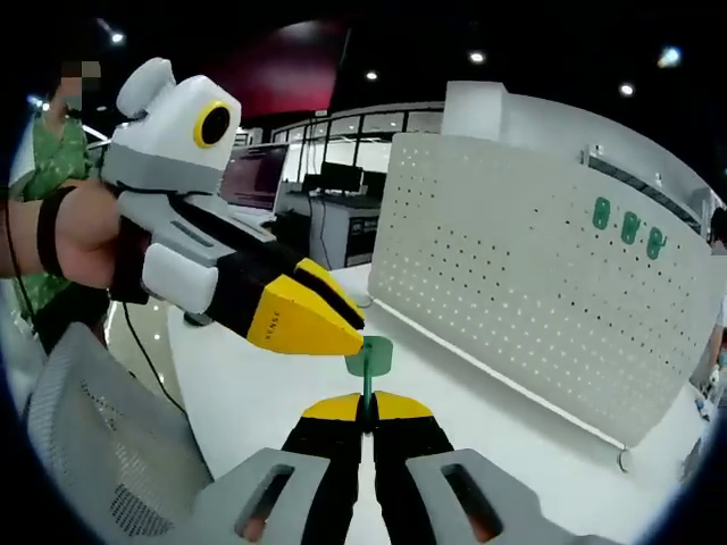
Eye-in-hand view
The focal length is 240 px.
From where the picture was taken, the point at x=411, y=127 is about 3269 millimeters away.
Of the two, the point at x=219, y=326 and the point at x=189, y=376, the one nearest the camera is the point at x=189, y=376.
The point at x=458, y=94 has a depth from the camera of 2032 millimeters.
